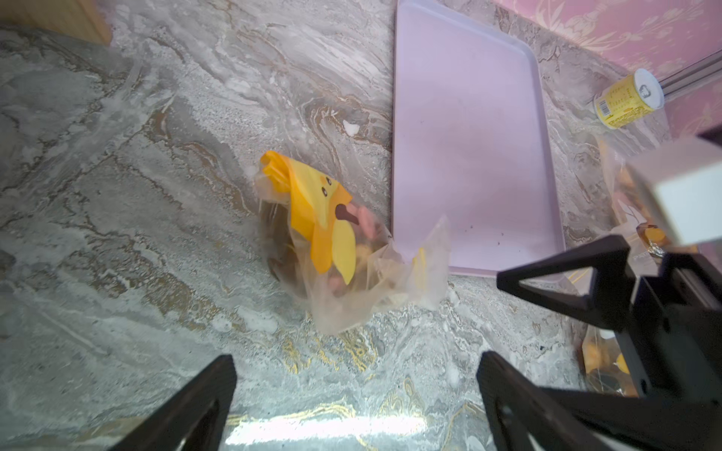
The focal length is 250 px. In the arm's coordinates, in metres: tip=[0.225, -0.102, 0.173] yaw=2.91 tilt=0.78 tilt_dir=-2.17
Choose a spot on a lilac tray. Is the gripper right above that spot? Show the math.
Lilac tray: at (472, 154)
Going straight down, the gripper lands at: (301, 319)
Offset right in the picture ≈ 0.225 m
Offset up in the picture ≈ 0.199 m
Picture right, in the arm's axes = (cos(yaw), sin(yaw)) = (cos(2.91), sin(2.91)) = (-0.973, 0.230)
Picture up, in the arm's axes = (-sin(yaw), cos(yaw)) = (-0.230, -0.973)
Move = offset right * picture right + offset up * picture up = 0.225 * (-0.973, 0.230) + 0.199 * (-0.230, -0.973) = (-0.265, -0.142) m
Goal = tip + move = (0.225, -0.102) + (-0.265, -0.142) = (-0.040, -0.244) m
Distance to move = sqrt((-0.265)^2 + (-0.142)^2) = 0.301 m
Lined up (within 0.02 m)? 0.301 >= 0.02, so no
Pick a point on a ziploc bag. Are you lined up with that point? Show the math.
Ziploc bag: at (334, 260)
Going straight down, the gripper lands at: (301, 319)
Offset right in the picture ≈ 0.011 m
Offset up in the picture ≈ 0.046 m
Picture right, in the arm's axes = (cos(yaw), sin(yaw)) = (cos(2.91), sin(2.91)) = (-0.973, 0.230)
Picture up, in the arm's axes = (-sin(yaw), cos(yaw)) = (-0.230, -0.973)
Move = offset right * picture right + offset up * picture up = 0.011 * (-0.973, 0.230) + 0.046 * (-0.230, -0.973) = (-0.021, -0.042) m
Goal = tip + move = (0.225, -0.102) + (-0.021, -0.042) = (0.204, -0.144) m
Distance to move = sqrt((-0.021)^2 + (-0.042)^2) = 0.047 m
Lined up (within 0.02 m)? 0.047 >= 0.02, so no
